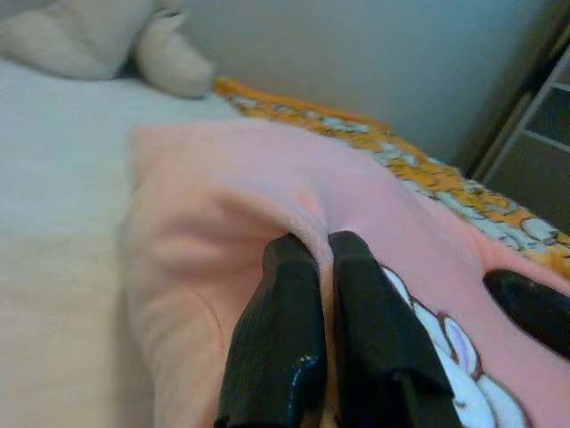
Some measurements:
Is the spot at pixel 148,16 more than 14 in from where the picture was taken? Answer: Yep.
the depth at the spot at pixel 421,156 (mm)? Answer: 1113 mm.
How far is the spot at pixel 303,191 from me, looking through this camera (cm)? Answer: 12.3 cm.
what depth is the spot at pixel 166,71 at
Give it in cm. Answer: 88.1 cm.
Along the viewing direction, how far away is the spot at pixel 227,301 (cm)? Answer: 11.6 cm.
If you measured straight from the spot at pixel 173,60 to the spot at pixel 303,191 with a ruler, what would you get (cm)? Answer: 88.6 cm.
